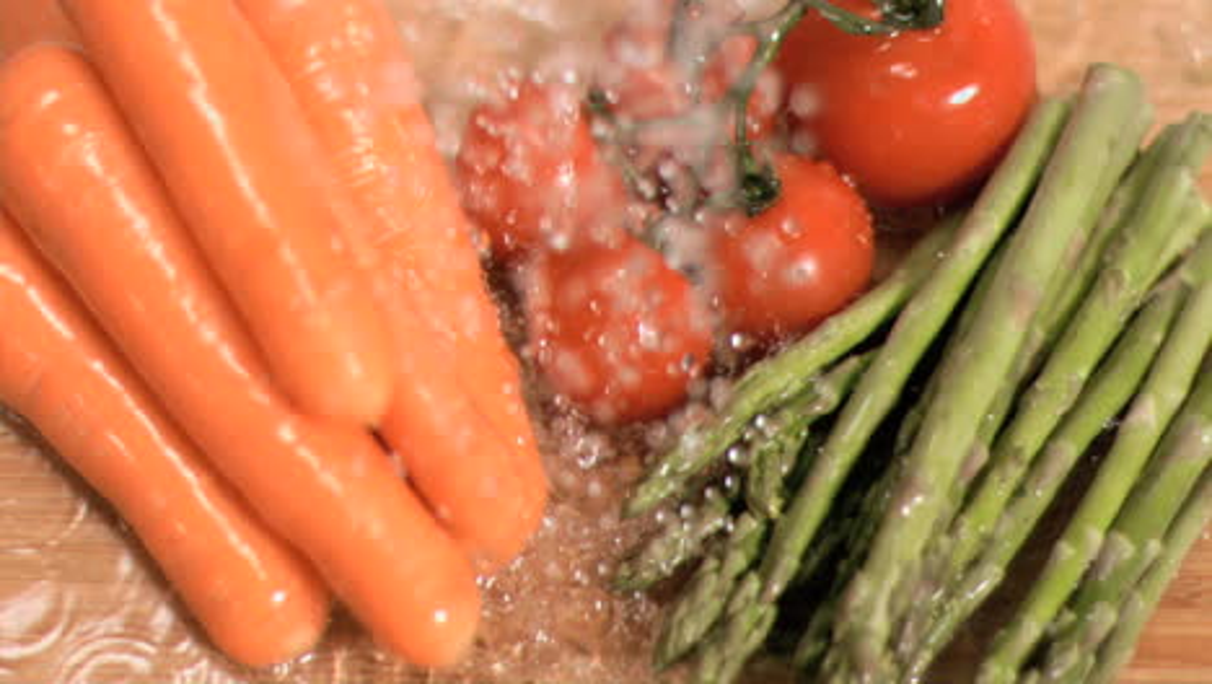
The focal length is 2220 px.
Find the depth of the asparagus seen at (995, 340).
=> 0.450m
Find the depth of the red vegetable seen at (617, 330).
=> 0.463m
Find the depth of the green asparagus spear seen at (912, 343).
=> 0.456m
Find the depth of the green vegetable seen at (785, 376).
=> 0.458m
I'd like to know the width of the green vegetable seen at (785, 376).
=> 0.009m
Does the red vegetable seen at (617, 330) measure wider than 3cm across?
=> yes
